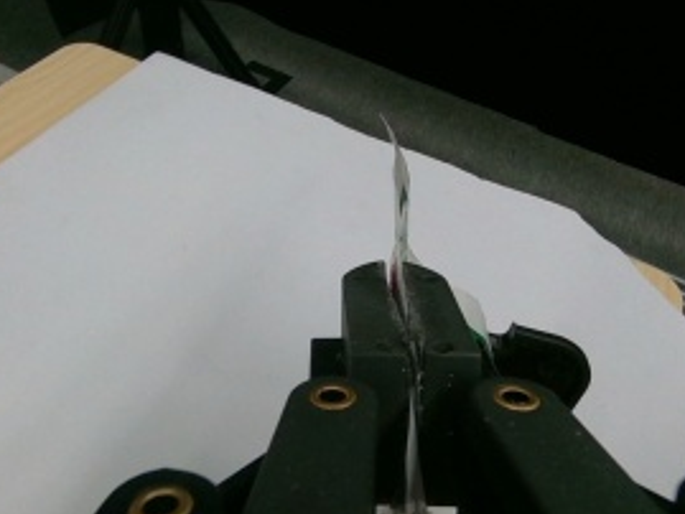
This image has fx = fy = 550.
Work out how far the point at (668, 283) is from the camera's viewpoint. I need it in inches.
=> Close to 16.9 in.
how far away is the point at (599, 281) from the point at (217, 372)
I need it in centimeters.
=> That's roughly 27.5 cm.
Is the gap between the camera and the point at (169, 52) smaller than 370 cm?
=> Yes
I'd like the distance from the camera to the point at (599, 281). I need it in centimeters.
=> 39.8 cm or so.
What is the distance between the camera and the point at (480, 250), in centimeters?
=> Its depth is about 40.5 cm.
